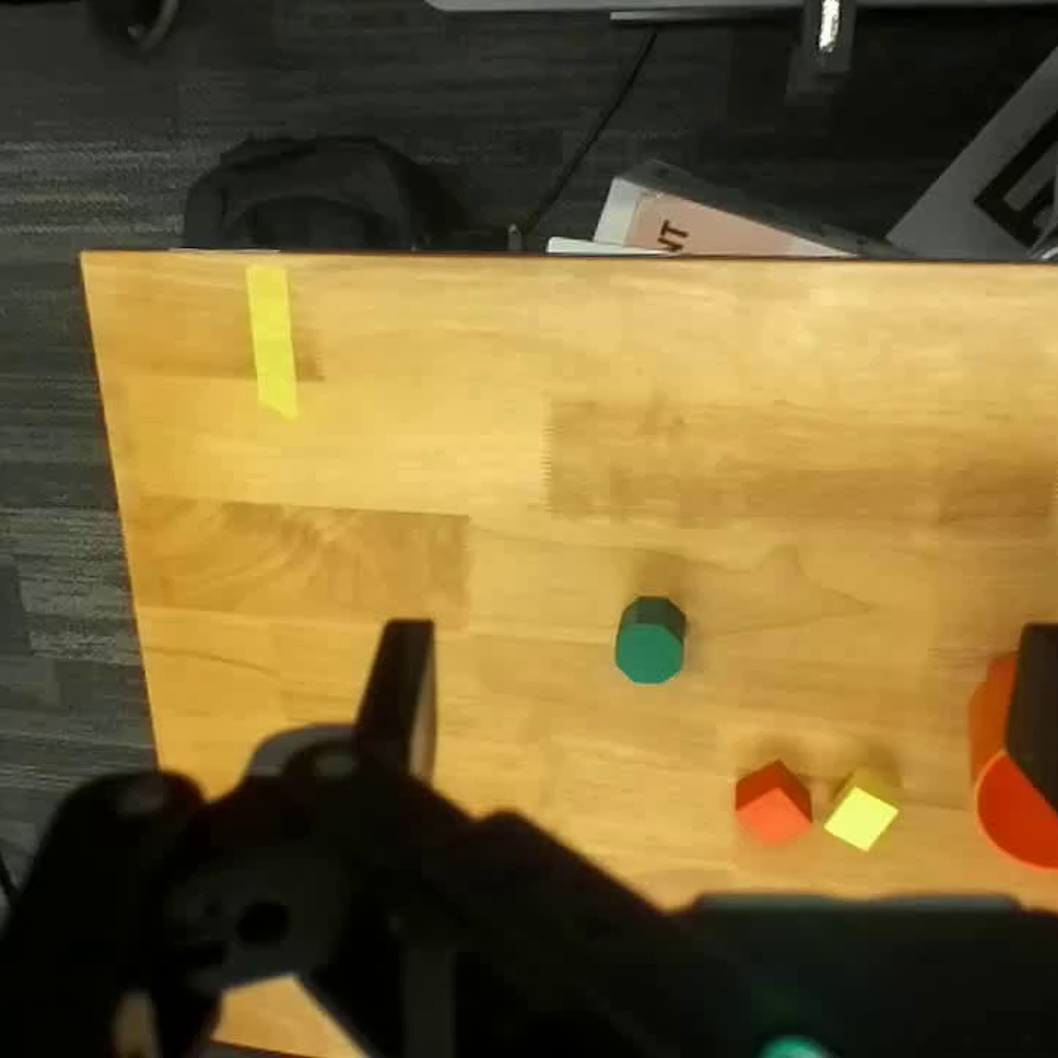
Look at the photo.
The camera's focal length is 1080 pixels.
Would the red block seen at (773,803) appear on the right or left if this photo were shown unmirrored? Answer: right
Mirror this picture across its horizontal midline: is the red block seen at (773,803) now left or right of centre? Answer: right
